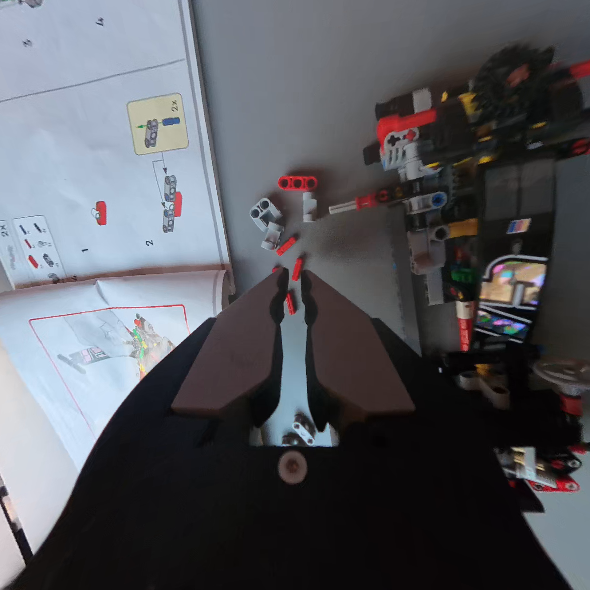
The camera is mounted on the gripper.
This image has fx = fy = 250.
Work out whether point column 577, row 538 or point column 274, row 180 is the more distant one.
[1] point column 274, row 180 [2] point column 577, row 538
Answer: 2
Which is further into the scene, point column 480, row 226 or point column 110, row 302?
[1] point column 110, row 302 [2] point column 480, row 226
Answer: 1
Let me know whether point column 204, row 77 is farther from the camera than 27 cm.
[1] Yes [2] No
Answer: 2
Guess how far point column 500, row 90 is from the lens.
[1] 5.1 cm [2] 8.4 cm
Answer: 2
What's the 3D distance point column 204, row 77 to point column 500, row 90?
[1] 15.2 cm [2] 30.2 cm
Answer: 1
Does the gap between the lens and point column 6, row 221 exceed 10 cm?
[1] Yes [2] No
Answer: 1
